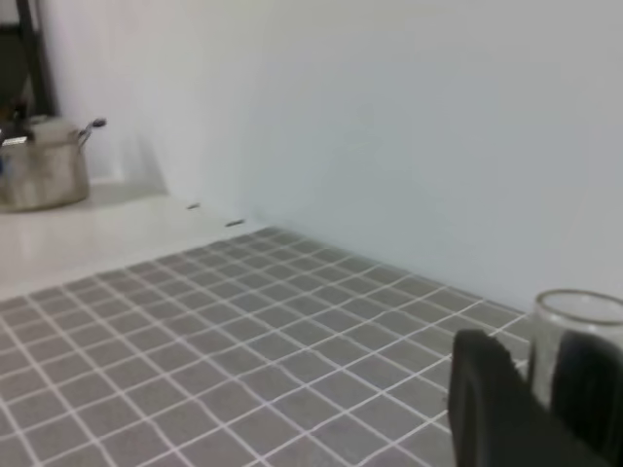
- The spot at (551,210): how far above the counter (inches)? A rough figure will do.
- ~4 inches
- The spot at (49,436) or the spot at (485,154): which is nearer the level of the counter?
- the spot at (49,436)
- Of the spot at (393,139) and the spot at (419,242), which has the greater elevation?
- the spot at (393,139)
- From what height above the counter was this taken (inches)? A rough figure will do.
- ~10 inches
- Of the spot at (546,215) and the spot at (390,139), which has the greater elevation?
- the spot at (390,139)
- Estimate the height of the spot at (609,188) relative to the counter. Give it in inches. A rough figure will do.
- ~5 inches
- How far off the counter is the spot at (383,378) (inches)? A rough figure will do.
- ~0 inches
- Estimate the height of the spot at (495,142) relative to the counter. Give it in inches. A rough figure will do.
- ~7 inches
